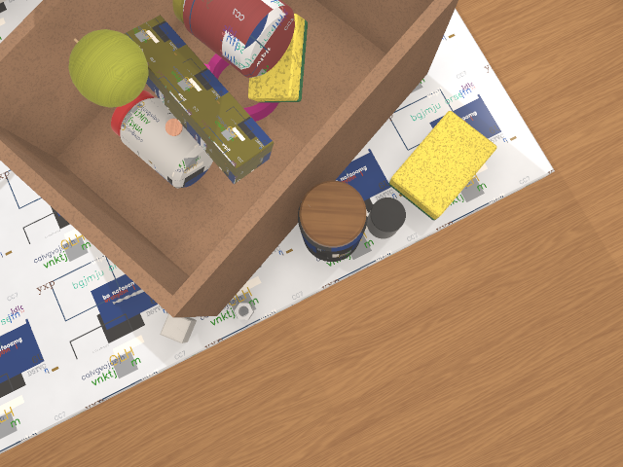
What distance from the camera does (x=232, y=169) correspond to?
50.4cm

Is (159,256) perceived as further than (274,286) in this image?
No

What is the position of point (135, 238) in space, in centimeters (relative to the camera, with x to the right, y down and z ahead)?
(-19.2, 0.6, 53.7)

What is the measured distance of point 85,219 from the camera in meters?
0.435

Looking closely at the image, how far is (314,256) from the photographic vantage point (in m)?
0.585

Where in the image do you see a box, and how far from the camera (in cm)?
[201, 101], 50.5 cm

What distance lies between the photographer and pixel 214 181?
61.0 cm

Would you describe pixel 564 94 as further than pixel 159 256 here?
Yes

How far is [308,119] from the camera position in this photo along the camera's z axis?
24.36 inches

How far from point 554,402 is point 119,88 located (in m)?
1.286

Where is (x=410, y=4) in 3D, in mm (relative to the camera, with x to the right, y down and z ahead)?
(103, -239, 513)

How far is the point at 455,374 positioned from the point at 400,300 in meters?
0.237

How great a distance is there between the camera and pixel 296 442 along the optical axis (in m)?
1.283

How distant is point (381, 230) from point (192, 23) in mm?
293

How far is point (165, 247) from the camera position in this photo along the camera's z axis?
23.57 inches

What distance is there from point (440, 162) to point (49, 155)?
47.0 cm

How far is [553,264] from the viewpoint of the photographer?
4.377 feet

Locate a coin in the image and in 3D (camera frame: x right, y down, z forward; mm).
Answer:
[173,127], at (-153, -117, 546)
